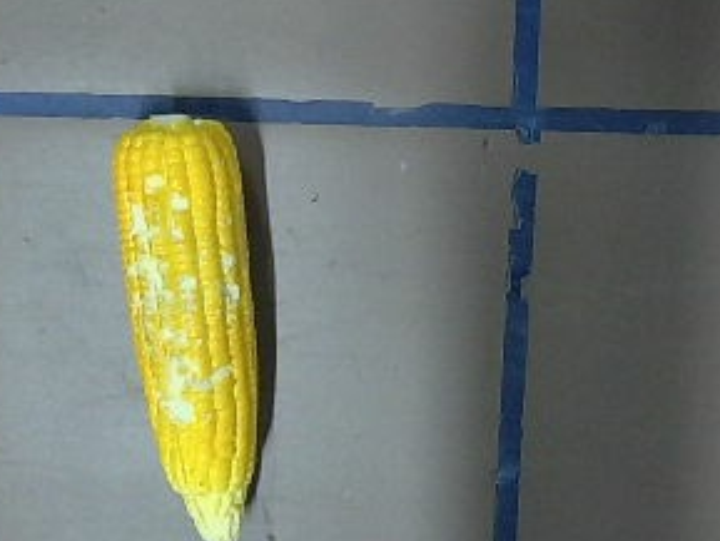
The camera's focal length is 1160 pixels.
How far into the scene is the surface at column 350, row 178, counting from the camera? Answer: 47.4 centimetres.
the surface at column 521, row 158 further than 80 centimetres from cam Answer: No.
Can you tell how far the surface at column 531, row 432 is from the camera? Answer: 50.1 centimetres.
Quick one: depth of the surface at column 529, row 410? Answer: 49.8 centimetres.
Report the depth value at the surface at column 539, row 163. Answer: 47.1 centimetres.
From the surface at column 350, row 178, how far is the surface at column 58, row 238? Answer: 12.5 centimetres.
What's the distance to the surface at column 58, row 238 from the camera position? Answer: 48.2 centimetres.
